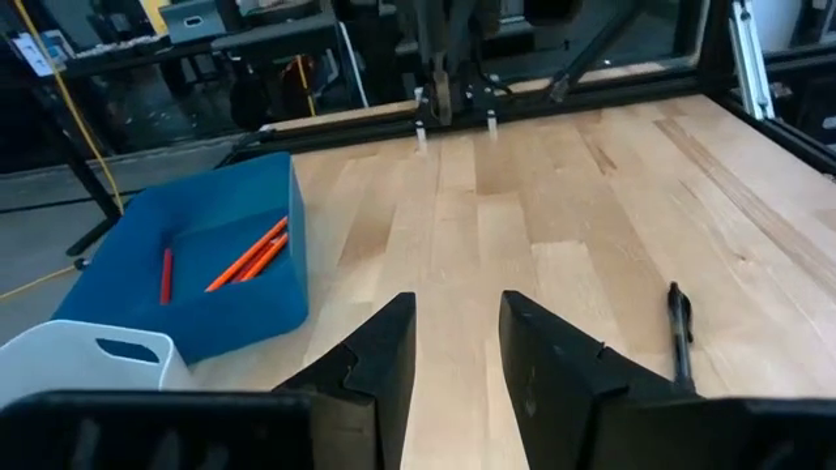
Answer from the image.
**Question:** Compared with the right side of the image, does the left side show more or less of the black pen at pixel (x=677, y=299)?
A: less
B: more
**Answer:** A

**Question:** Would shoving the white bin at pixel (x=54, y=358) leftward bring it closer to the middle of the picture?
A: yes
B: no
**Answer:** B

